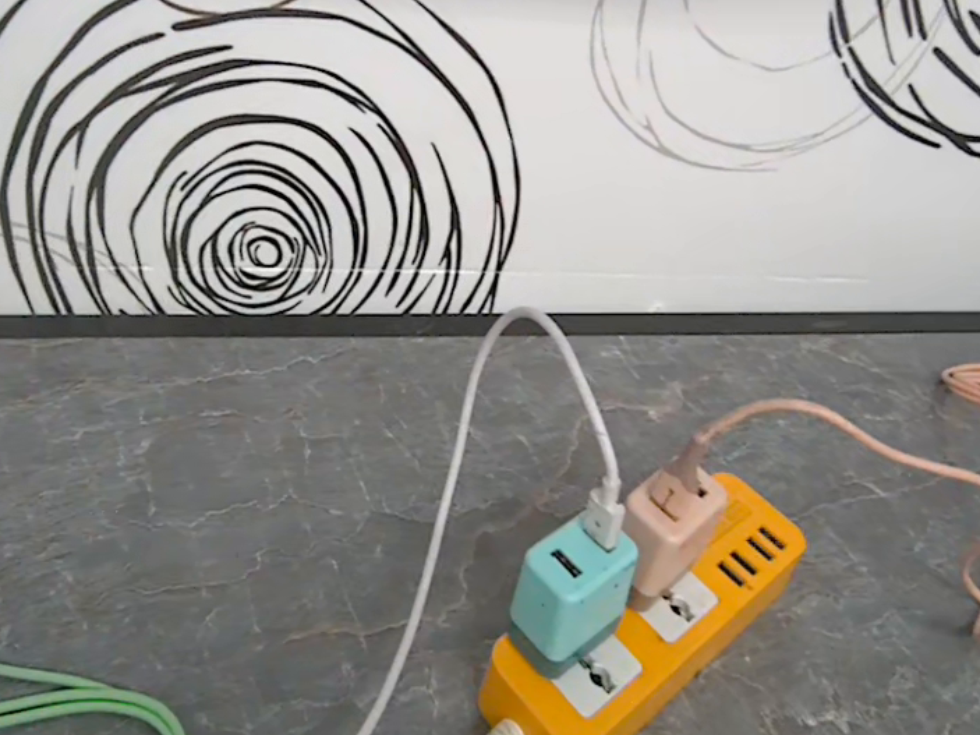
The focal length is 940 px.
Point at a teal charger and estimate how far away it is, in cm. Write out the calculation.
Pixel: (576, 579)
Edges: (545, 669), (590, 535)
Size in the image = sqrt((590 - 545)^2 + (669 - 535)^2) = 141 px
Real size: about 4.8 cm
Depth = focal length * real size / size in the image = 940 * 4.8 / 141 = 32.0 cm
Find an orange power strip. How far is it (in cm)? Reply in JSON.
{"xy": [584, 707], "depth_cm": 34.2}
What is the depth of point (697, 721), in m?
0.376
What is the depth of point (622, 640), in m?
0.364
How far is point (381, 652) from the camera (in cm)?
38.4
